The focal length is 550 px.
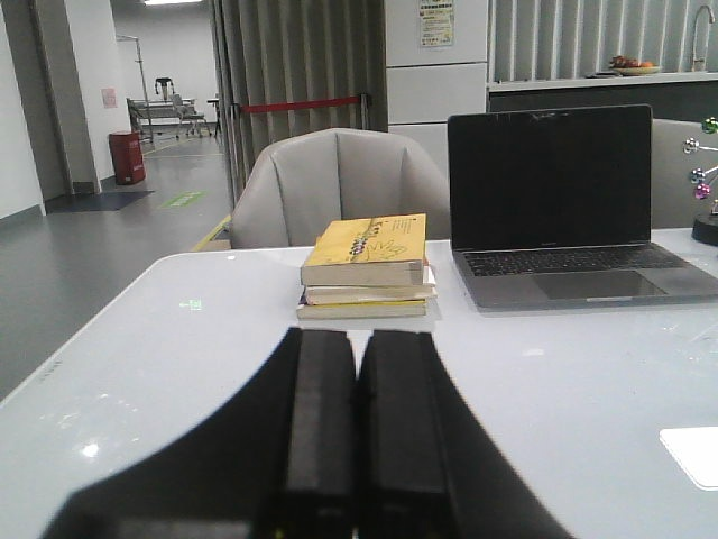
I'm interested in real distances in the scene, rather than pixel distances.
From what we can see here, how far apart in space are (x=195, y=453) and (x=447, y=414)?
0.126ft

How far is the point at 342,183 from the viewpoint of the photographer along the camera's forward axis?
3.966 feet

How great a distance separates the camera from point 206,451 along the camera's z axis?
0.072 m

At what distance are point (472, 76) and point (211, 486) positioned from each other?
324.4 cm

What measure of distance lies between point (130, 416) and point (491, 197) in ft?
1.866

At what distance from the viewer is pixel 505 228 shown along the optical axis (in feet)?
2.731

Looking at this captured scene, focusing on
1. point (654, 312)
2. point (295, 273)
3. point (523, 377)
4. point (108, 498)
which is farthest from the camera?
point (295, 273)

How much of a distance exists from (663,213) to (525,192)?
0.414 metres

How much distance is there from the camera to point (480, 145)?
81.3 centimetres

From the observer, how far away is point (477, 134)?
2.660 ft

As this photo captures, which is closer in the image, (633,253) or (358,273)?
(358,273)

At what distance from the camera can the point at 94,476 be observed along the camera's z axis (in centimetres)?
41.1

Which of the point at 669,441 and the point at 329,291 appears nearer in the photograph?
the point at 669,441

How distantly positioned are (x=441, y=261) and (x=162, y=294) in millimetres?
401

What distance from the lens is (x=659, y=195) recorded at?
107.9cm

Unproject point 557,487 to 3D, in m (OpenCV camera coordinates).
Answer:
(0.133, 0.164, 0.374)

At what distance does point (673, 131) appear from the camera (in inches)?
41.85

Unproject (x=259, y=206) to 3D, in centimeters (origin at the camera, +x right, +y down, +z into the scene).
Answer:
(-20.1, -7.7, 110.1)

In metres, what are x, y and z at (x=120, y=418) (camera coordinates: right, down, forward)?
(-0.207, 0.150, 0.480)

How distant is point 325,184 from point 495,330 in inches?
26.54

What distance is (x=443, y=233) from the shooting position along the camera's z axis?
108.2cm

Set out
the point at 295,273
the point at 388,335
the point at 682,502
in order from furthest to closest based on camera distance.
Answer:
the point at 295,273 → the point at 682,502 → the point at 388,335

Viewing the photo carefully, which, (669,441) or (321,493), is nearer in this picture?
(321,493)
